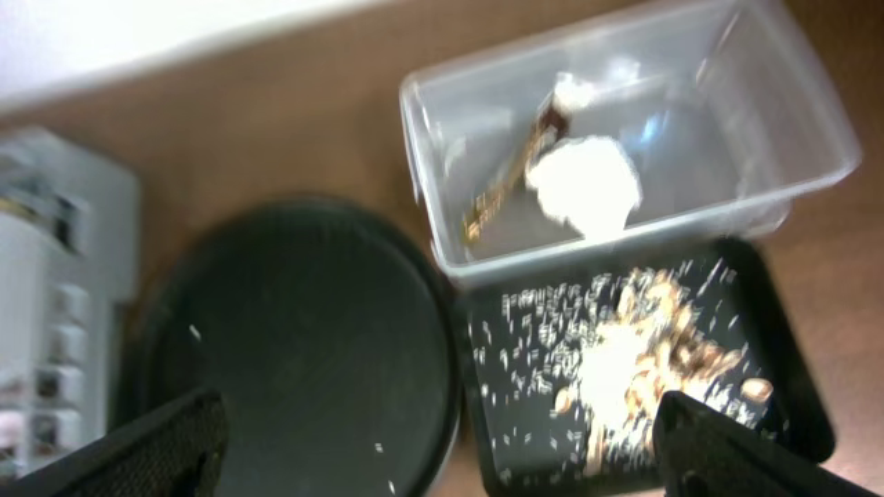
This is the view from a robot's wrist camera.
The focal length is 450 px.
(1) From the hand camera, give the shallow black tray at (793,423)'s vertical offset from the gripper centerline. Roughly is fine.
Solution: 217 mm down
(2) If the hand keeps moving straight where it points, how far until the fingertips are level with the shallow black tray at (793,423)? Roughly is fine.
Solution: 207 mm
